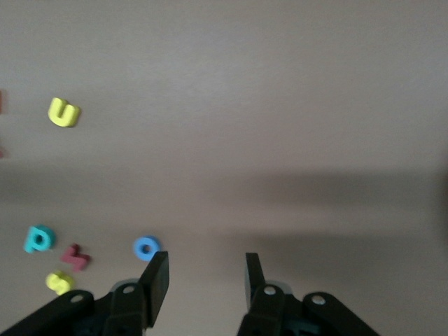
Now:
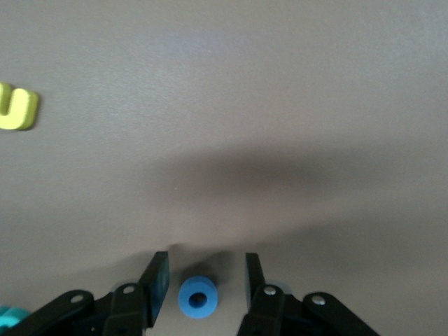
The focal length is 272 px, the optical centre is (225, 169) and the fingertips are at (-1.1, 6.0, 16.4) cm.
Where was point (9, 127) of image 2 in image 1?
[61, 125]
